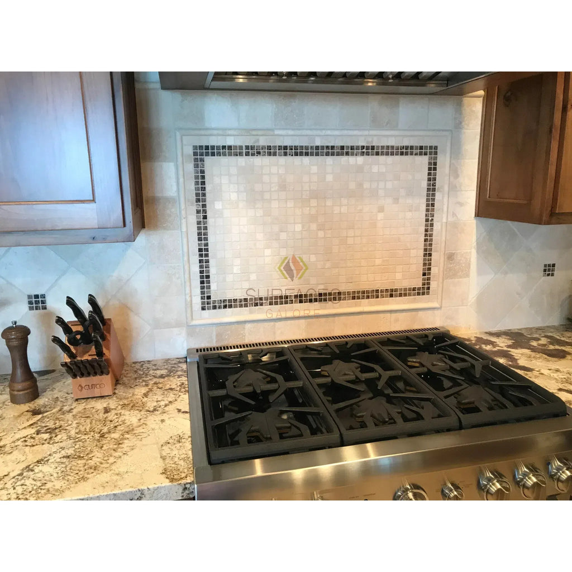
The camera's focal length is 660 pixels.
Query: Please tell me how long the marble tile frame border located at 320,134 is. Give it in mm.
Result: Best guess, 820 mm.
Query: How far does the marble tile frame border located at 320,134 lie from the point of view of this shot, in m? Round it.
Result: About 2.00 m.
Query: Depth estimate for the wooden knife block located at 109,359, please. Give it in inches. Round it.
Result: 72 in, roughly.
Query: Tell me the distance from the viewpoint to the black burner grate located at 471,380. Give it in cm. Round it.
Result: Roughly 187 cm.
